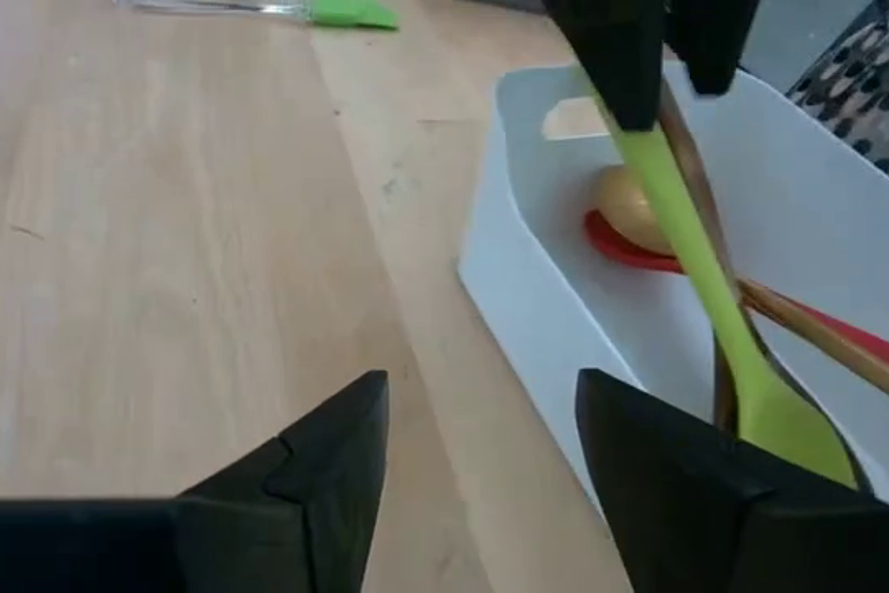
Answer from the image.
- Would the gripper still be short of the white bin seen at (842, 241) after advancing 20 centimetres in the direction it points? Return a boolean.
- false
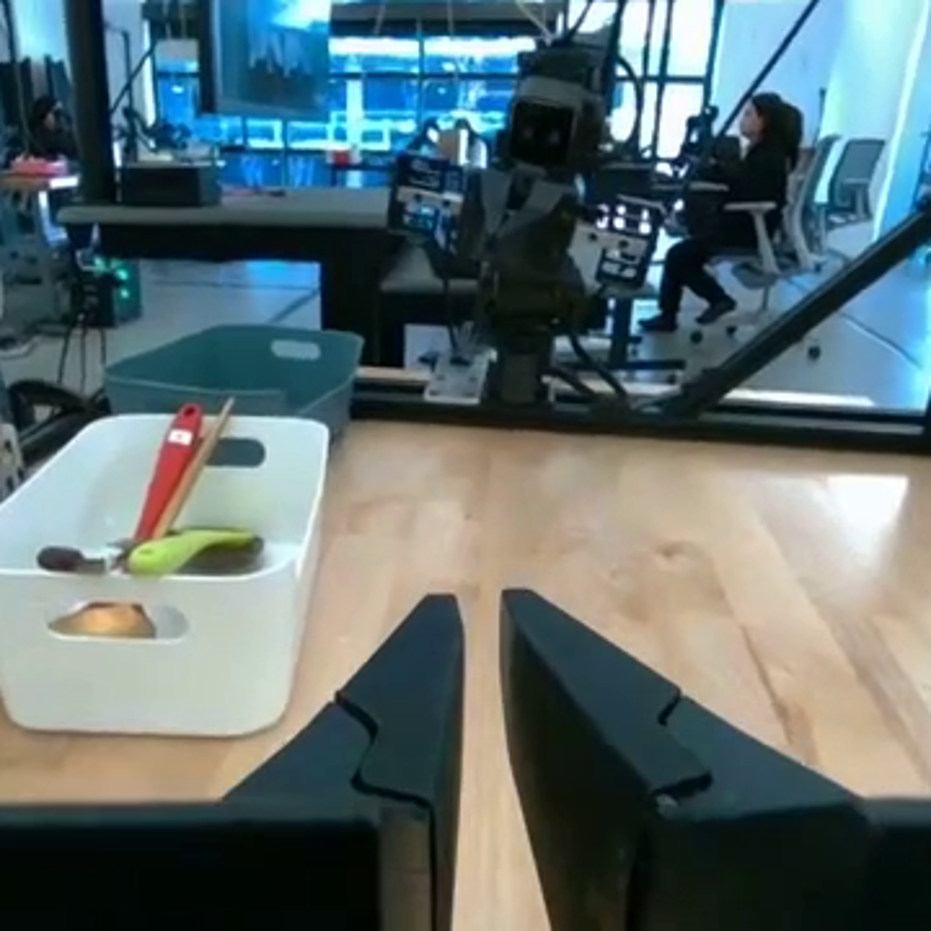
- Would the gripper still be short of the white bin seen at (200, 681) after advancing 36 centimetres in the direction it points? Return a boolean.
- false
